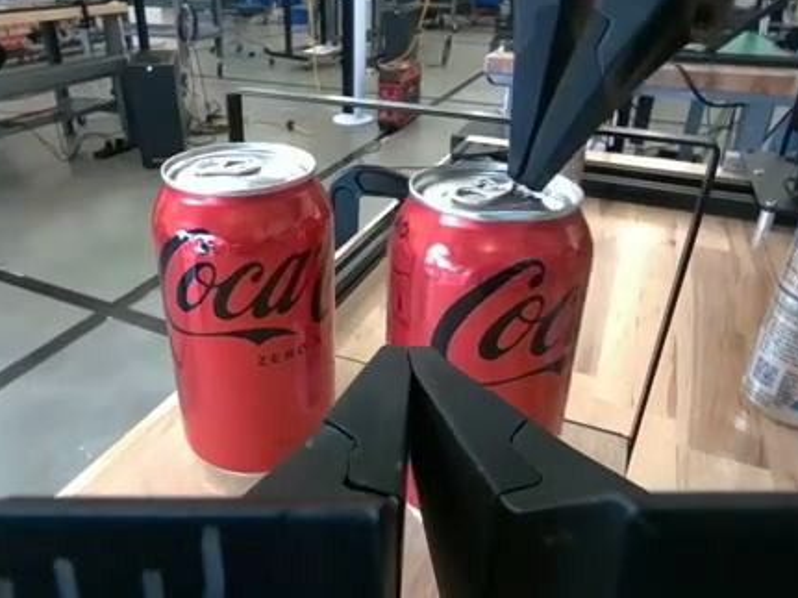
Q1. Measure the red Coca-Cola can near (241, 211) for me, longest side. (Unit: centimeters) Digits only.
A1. 12.7

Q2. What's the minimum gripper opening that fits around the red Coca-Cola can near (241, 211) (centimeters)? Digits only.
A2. 6.0

